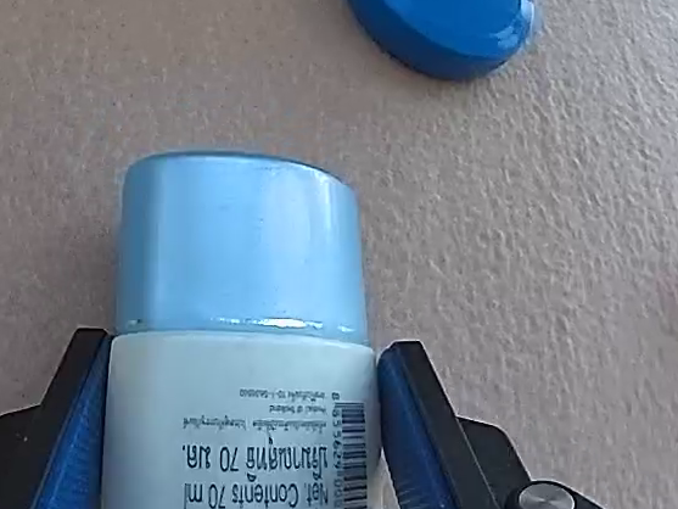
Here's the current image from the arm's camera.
For a 2 inches opening, is the blue lid at [228, 241] narrow enough? (Y/N)
Answer:
Y
